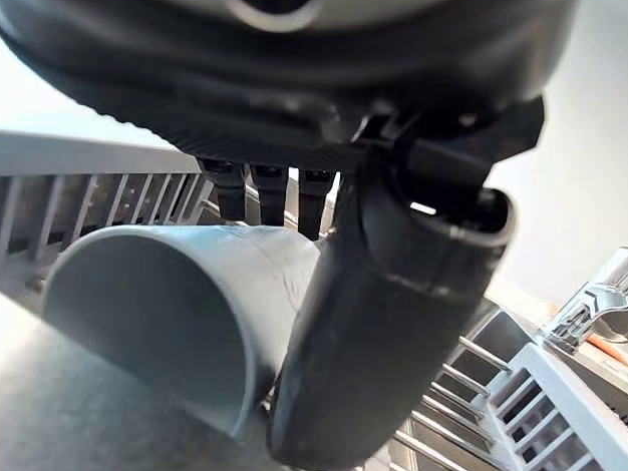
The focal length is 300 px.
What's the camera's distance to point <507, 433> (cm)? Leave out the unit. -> 22
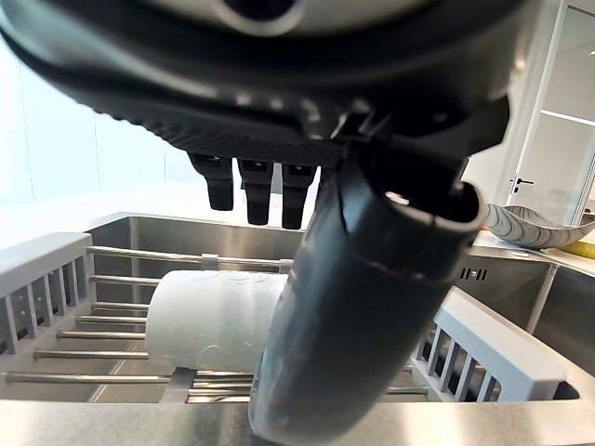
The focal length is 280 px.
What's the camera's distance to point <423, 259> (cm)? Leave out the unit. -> 5
